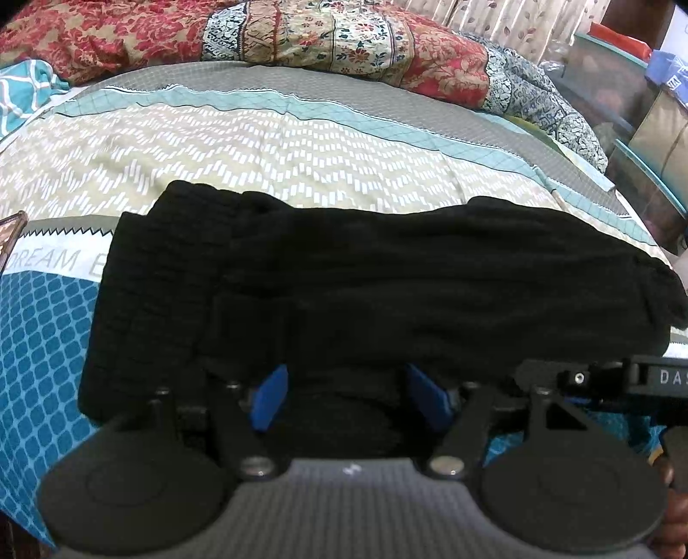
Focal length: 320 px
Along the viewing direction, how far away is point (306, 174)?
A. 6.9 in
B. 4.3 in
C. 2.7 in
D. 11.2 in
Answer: D.
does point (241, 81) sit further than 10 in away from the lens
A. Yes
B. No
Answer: A.
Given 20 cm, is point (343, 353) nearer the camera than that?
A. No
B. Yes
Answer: B.
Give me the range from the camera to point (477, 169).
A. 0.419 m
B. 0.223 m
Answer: A.
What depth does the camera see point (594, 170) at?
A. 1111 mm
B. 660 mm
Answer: B.
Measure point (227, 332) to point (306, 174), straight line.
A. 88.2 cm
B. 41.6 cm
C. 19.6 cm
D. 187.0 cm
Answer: C.
